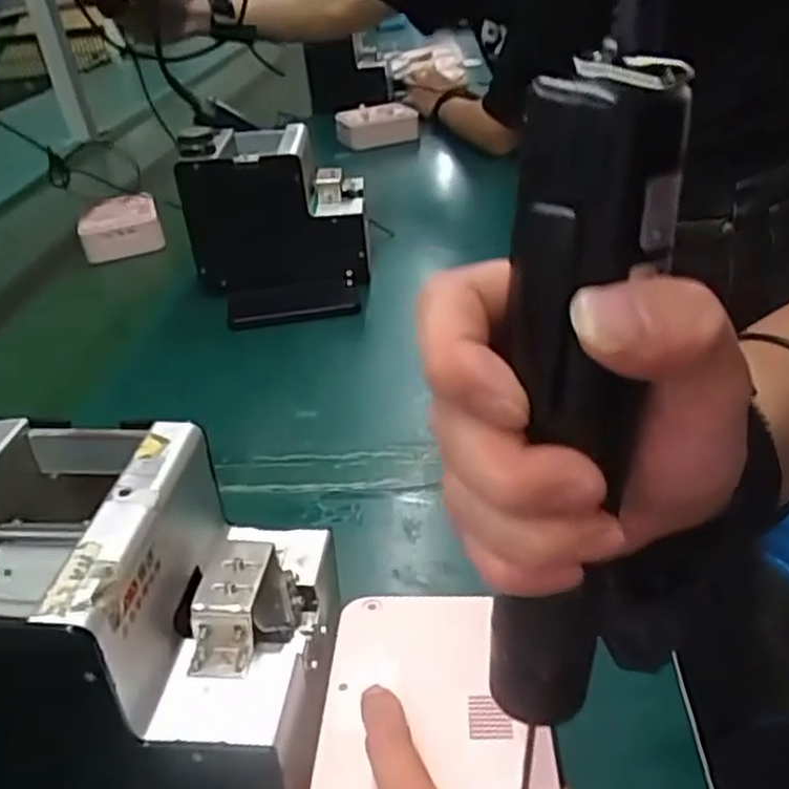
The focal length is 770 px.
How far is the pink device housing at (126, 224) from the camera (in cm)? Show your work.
Edges: (79, 238), (159, 217)
Physical span ≈ 10.8 cm
Apparent span = √((159 − 79)² + (238 − 217)²) = 83 px
Distance = focal length × physical span ÷ apparent span = 770 × 10.8 ÷ 83 = 100.2 cm
